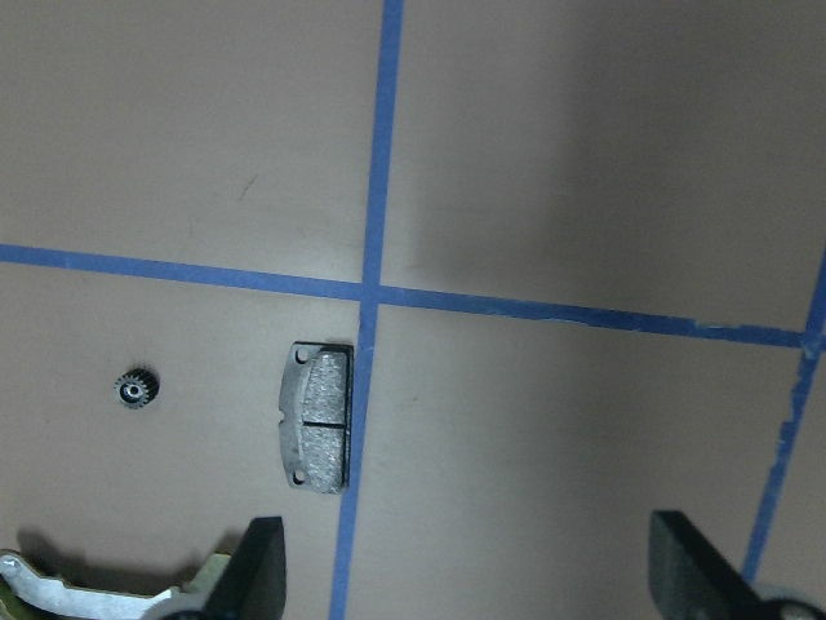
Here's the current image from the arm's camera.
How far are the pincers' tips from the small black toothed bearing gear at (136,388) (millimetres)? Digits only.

251

